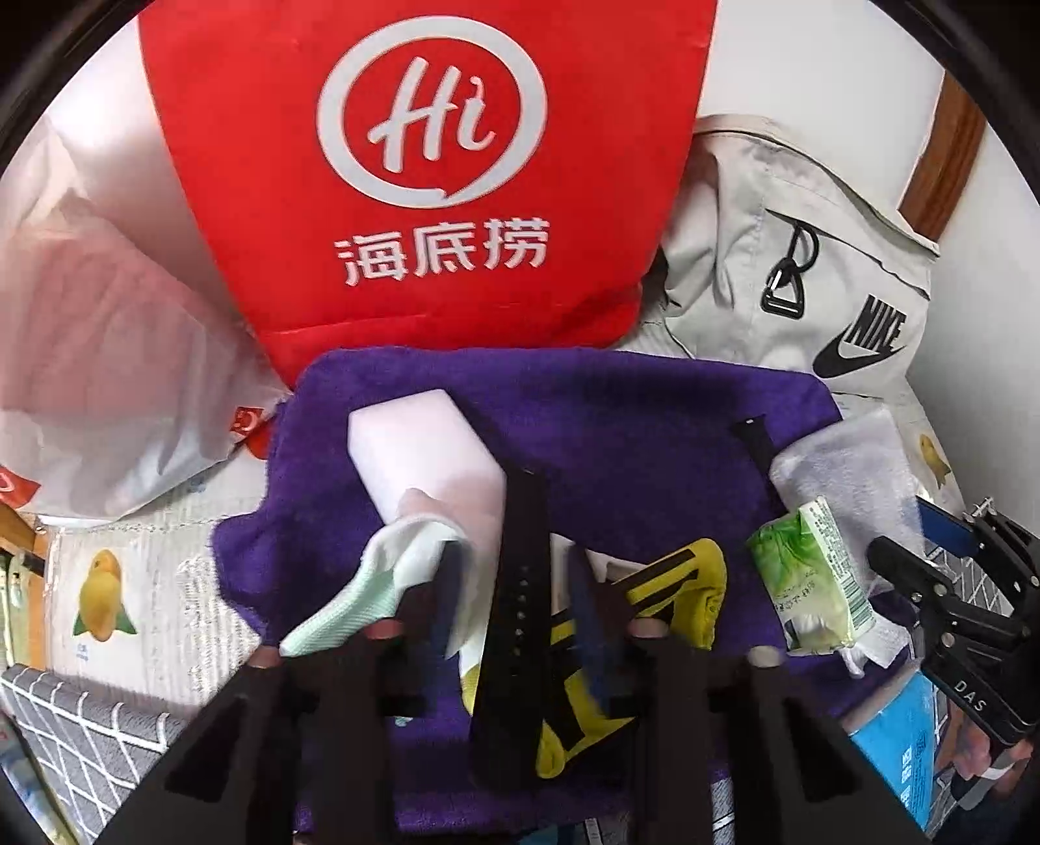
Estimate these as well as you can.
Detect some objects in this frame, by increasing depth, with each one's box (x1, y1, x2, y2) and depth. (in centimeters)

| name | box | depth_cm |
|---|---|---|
| light green cloth | [280, 514, 466, 657] | 12.1 |
| yellow black glove | [462, 539, 727, 779] | 13.1 |
| green tissue pack | [748, 497, 875, 656] | 14.9 |
| white sponge block | [347, 389, 506, 664] | 17.0 |
| purple towel | [213, 348, 890, 833] | 21.4 |

